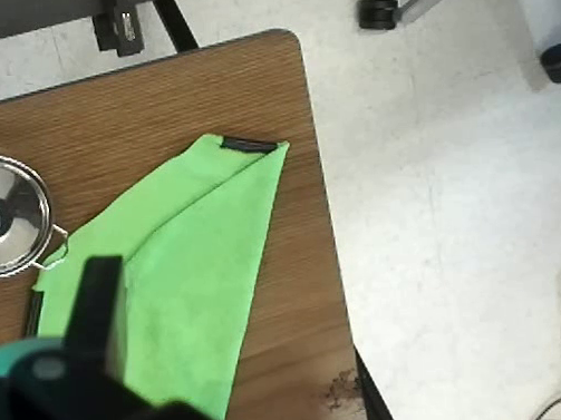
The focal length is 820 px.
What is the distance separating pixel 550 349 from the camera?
1.70m

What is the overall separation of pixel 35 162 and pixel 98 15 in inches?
5.28

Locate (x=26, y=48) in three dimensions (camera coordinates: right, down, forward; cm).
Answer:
(-38.9, -24.8, 121.9)

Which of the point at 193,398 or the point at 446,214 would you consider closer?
the point at 193,398

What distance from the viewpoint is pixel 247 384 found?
0.74 meters

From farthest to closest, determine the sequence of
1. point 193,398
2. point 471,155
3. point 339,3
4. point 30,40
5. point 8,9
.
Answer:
1. point 471,155
2. point 339,3
3. point 30,40
4. point 193,398
5. point 8,9

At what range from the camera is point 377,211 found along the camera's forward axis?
1.50 metres

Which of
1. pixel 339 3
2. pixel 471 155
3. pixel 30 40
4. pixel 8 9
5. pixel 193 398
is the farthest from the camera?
pixel 471 155

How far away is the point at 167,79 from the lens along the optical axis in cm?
65.8

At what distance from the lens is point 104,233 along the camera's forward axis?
2.210ft

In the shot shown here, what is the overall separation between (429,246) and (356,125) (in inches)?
11.06

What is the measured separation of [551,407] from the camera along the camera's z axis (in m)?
1.74

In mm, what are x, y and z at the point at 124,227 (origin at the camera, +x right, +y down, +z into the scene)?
(-132, 15, 678)

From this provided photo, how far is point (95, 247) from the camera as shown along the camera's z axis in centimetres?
67.4

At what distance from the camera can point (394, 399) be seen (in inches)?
63.53

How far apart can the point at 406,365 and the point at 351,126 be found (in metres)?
0.49

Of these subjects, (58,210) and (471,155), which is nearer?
(58,210)

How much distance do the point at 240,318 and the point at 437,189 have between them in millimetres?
883

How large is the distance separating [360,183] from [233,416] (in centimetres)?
78.3

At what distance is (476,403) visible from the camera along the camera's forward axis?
167.5cm

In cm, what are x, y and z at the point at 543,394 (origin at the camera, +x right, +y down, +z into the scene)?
(53.0, 37.6, 172.2)

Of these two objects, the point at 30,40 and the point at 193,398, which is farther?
the point at 30,40

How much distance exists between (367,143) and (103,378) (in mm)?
1366
